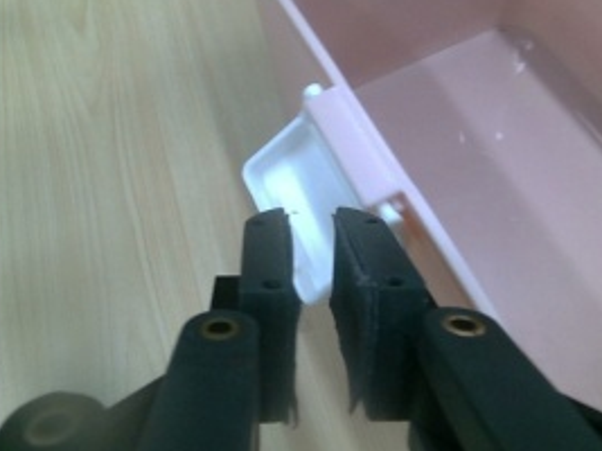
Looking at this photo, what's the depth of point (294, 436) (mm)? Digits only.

206

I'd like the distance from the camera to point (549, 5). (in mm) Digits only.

250

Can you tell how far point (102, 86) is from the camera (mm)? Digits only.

295

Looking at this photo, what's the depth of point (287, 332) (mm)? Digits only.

78

